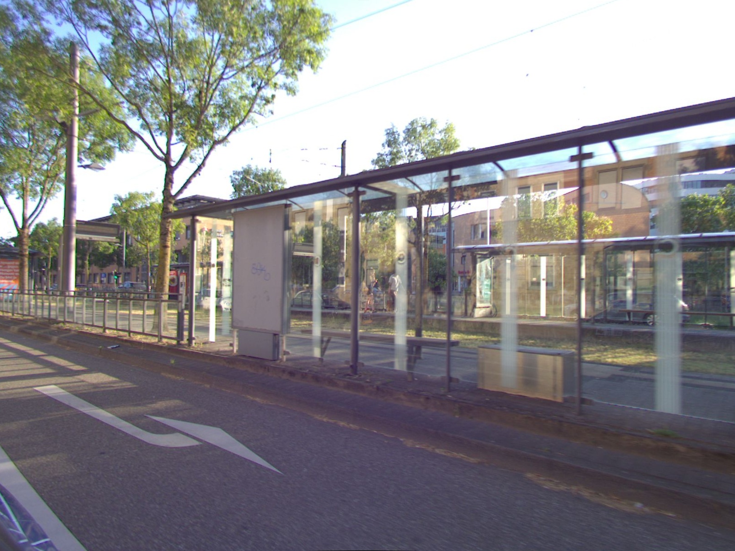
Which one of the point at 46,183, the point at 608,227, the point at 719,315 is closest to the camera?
the point at 719,315

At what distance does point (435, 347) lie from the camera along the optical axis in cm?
1090

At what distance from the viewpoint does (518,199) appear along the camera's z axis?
440 centimetres

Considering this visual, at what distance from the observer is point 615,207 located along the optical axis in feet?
206

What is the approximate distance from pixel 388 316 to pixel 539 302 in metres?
5.49

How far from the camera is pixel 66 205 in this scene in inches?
529

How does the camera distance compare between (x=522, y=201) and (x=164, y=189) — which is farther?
(x=164, y=189)

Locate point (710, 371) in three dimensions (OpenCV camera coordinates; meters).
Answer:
(5.85, 1.59, 7.81)

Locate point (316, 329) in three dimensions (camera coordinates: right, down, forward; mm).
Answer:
(-678, 706, 6186)

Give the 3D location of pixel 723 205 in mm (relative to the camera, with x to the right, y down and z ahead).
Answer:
(16681, -3194, 21465)

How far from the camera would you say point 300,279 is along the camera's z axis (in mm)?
63555

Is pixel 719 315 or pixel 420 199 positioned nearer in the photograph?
pixel 420 199

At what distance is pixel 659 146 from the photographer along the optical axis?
360 cm

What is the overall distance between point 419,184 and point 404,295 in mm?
2169

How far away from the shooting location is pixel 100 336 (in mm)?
10374

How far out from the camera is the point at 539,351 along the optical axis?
10.3m

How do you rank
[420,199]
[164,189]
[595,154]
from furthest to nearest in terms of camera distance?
1. [164,189]
2. [420,199]
3. [595,154]

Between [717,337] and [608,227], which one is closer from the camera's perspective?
[717,337]

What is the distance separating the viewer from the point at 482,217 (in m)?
70.8

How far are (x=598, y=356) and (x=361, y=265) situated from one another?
6.44 meters

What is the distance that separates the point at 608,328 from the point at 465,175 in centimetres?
995

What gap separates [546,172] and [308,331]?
3791 mm

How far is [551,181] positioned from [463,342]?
708 cm
